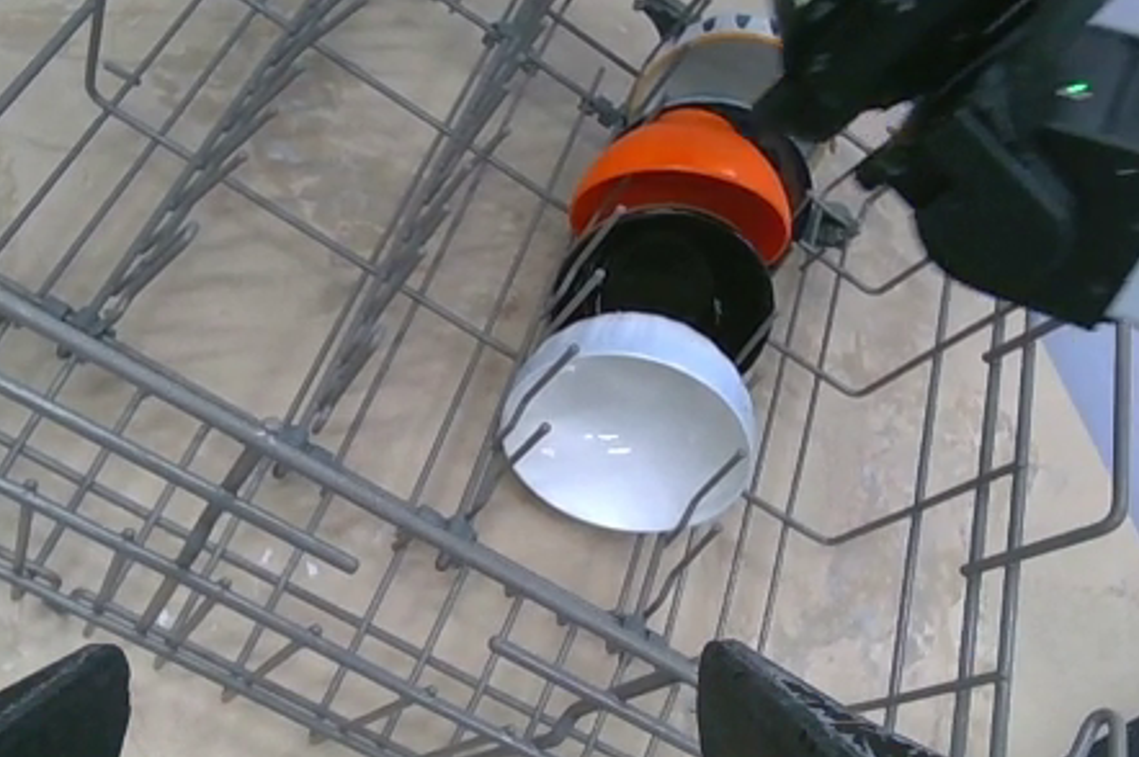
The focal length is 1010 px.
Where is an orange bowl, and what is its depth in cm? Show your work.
Location: (686, 158)
Edge pixels: (591, 166), (785, 192)
Size in the image = sqrt((785 - 591)**2 + (192 - 166)**2) = 196 px
Physical size ~ 9.6 cm
Distance = focal length * physical size / size in the image = 1010 * 9.6 / 196 = 49.5 cm
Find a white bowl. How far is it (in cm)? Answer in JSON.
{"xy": [650, 410], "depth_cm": 48.6}
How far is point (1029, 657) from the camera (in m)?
0.646
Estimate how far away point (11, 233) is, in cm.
46.6
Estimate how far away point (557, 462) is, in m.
0.511
